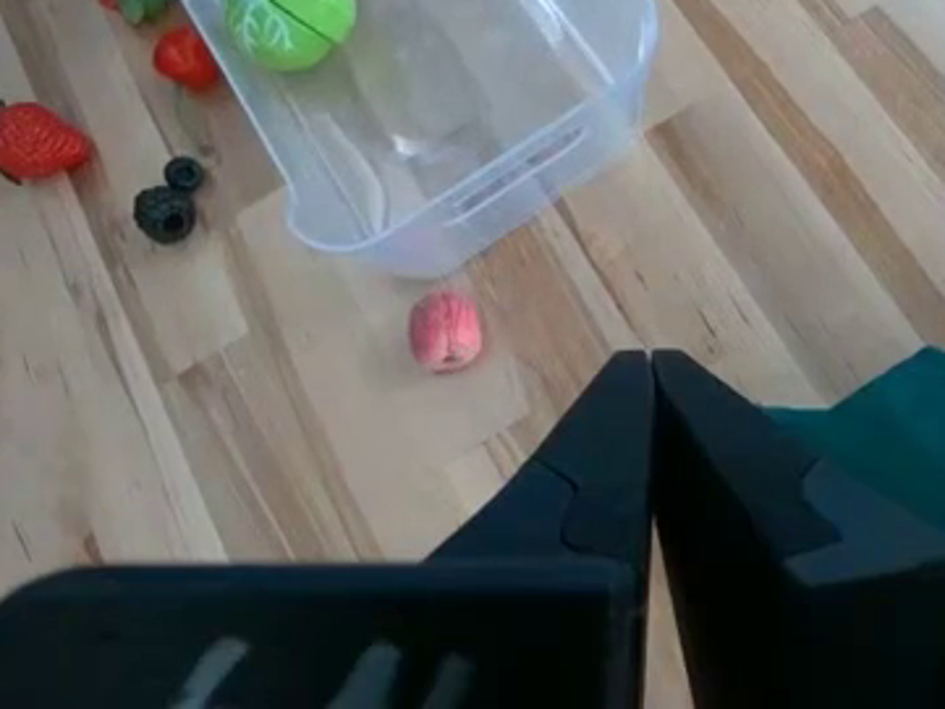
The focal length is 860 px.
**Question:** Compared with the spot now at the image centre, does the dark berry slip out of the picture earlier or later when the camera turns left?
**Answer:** Later

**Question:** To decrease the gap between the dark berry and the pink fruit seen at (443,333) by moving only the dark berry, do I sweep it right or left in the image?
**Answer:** Right

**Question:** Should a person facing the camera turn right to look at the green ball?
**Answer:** Yes

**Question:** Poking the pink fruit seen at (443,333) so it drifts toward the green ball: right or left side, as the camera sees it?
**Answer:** Right

